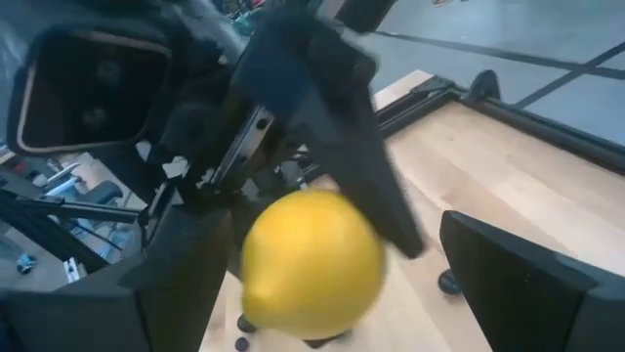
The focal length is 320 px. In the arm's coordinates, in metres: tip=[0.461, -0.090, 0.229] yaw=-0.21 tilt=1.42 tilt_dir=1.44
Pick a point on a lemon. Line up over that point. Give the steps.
Lemon: pixel (312, 258)
Where the gripper would land: below the picture
Error right in the picture ~ -0.004 m
Error up in the picture ~ -0.024 m, ignoring height (the point only appears above the landing spot because of the viewpoint)
Picture right, in the arm's axes = (cos(yaw), sin(yaw)) = (cos(-0.21), sin(-0.21)) = (0.978, -0.208)
Picture up, in the arm's axes = (-sin(yaw), cos(yaw)) = (0.208, 0.978)
Move = error right * picture right + error up * picture up = -0.004 * (0.978, -0.208) + (-0.024) * (0.208, 0.978) = (-0.009, -0.023) m
Target = tip + move = (0.461, -0.090) + (-0.009, -0.023) = (0.452, -0.113) m
Length of the move = sqrt((-0.009)**2 + (-0.023)**2) = 0.025 m
Lined up before moving (within 0.02 m)? 0.025 >= 0.02, so no
